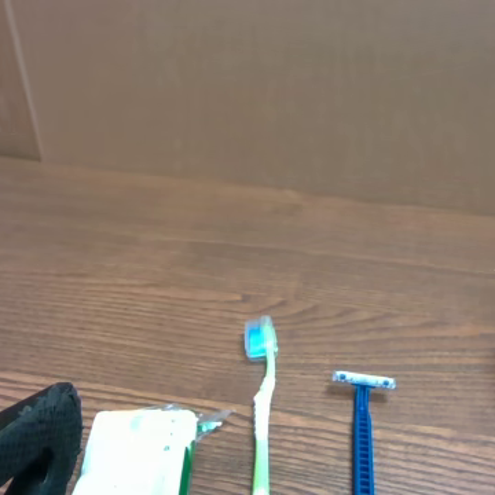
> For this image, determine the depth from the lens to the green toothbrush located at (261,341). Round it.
roughly 0.34 metres
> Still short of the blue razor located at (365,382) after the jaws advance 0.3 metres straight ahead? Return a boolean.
false
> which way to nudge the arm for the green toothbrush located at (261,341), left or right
left
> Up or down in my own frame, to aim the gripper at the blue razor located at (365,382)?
down
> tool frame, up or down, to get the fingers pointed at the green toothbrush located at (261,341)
down
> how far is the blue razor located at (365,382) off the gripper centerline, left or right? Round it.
0.04 metres right
